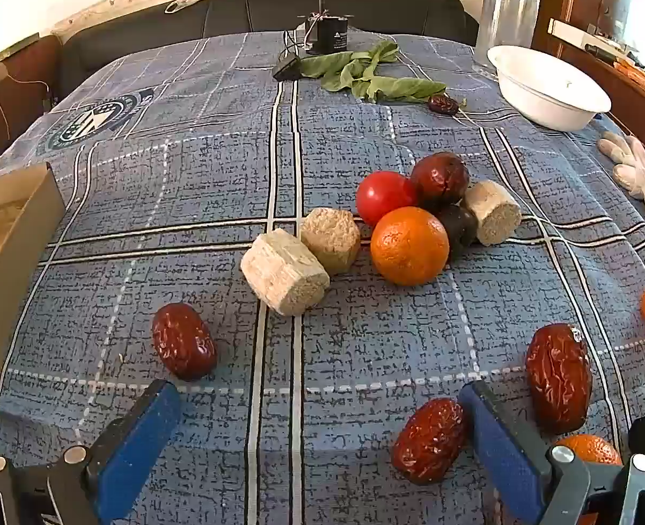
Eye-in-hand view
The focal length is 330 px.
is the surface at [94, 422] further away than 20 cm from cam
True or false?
false
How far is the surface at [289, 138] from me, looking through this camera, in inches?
7.6 in
